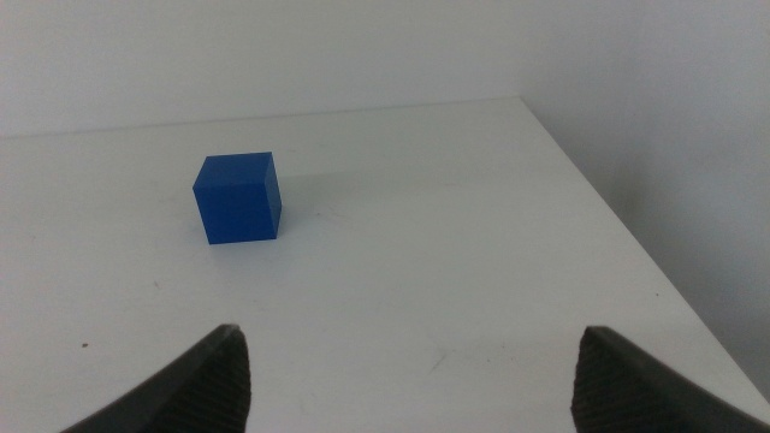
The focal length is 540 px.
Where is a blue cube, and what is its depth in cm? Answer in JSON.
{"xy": [238, 197], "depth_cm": 39.2}
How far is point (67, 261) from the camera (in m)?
0.405
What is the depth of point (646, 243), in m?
0.652
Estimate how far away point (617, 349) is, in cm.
10.2
